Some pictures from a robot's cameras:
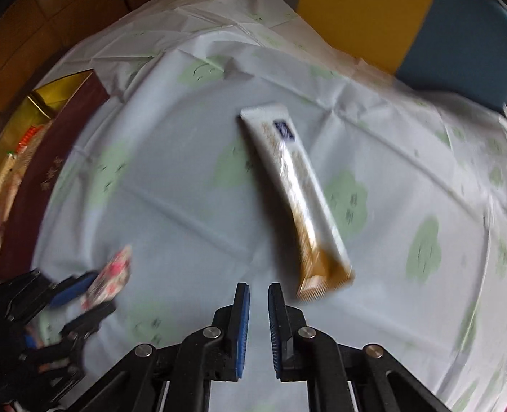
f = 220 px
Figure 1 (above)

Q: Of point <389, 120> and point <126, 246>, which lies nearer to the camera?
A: Point <126, 246>.
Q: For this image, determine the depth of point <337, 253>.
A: Approx. 5.9 in.
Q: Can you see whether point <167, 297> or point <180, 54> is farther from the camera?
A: Point <180, 54>.
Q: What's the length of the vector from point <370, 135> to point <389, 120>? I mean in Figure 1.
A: Approx. 1.7 in.
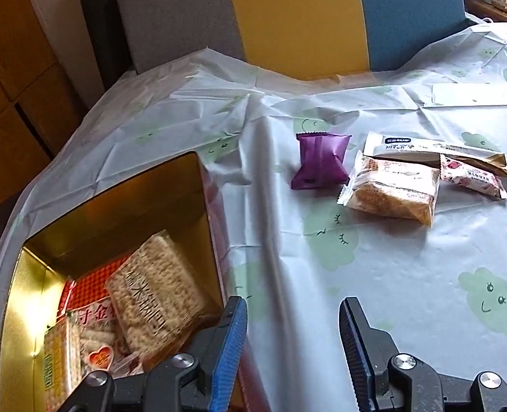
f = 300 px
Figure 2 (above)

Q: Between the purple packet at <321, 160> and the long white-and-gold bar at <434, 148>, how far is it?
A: Approx. 5.0 in.
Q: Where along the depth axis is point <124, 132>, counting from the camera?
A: Approx. 18.9 in.
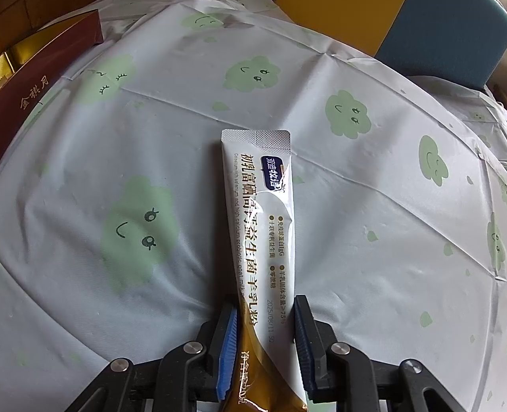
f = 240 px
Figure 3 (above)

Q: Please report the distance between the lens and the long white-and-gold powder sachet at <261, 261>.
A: Approx. 4.5 in.
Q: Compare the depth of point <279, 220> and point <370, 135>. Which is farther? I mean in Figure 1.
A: Point <370, 135>.
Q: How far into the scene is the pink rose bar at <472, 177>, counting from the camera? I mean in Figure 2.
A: Approx. 8.7 in.
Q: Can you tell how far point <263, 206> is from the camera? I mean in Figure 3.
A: Approx. 4.9 in.
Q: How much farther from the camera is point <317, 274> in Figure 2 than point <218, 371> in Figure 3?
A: 6.0 in.
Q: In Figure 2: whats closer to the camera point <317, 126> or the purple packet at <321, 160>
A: The purple packet at <321, 160>.
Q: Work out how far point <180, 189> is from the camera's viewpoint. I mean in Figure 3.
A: Approx. 5.5 in.
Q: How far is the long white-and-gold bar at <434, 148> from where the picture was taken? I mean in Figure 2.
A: Approx. 10.5 in.
